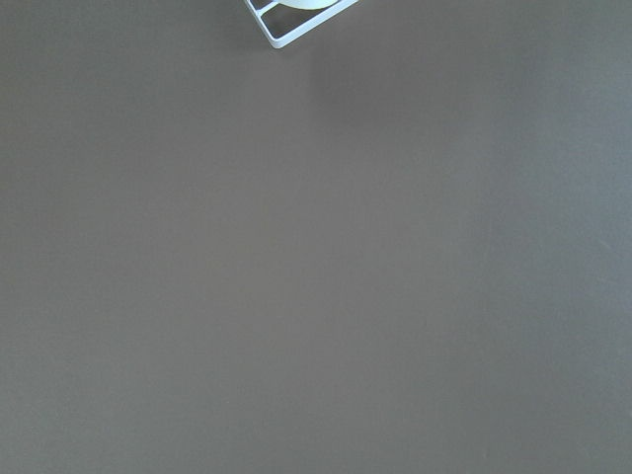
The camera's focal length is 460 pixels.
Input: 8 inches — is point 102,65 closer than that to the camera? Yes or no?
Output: No
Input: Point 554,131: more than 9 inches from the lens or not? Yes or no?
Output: Yes
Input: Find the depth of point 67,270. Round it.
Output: 13 inches
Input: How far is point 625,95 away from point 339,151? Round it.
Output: 9 inches
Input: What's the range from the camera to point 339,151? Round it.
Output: 14 inches
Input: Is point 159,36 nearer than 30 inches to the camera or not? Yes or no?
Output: Yes
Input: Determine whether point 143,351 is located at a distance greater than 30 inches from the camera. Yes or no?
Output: No
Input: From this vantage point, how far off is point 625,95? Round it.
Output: 14 inches
